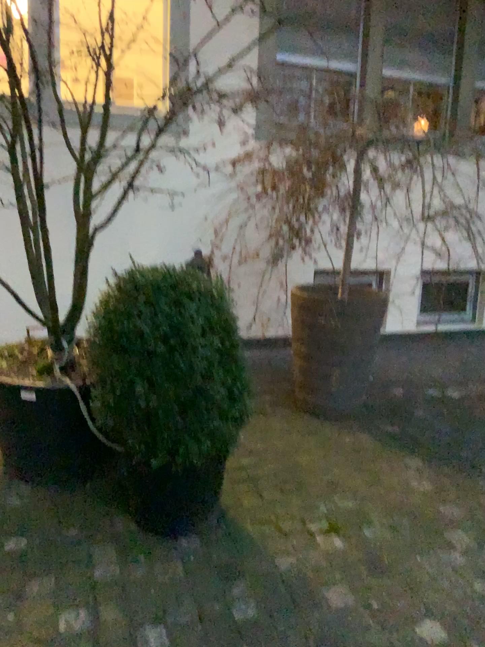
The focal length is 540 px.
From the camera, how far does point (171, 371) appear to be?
1816mm

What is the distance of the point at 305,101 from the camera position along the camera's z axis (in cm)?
246

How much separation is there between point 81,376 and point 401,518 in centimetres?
144

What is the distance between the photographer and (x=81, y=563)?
191 cm

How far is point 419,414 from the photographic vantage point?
120 inches

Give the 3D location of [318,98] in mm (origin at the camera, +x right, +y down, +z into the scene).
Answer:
(351, -994, 2445)

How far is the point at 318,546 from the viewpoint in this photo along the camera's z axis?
211cm

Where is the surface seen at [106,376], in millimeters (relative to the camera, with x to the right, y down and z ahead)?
(-480, 213, 1898)

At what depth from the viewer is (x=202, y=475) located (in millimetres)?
2055

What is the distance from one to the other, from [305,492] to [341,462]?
0.31 meters

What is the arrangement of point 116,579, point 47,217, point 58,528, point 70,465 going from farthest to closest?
1. point 47,217
2. point 70,465
3. point 58,528
4. point 116,579

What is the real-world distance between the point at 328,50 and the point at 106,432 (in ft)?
11.9

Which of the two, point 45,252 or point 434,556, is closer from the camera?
point 434,556

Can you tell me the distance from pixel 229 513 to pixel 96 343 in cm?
86

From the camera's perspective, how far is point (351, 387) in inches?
124

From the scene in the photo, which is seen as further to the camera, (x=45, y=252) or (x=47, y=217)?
(x=47, y=217)

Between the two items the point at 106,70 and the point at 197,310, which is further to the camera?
the point at 106,70

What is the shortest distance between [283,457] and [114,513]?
872 mm

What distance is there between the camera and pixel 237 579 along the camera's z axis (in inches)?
72.6

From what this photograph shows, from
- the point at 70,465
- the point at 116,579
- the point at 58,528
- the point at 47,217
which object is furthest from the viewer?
the point at 47,217

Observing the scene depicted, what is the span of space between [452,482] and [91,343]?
67.1 inches

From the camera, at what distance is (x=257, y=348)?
13.8 feet

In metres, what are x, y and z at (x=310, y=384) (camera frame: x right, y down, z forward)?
(0.41, 0.40, 3.18)
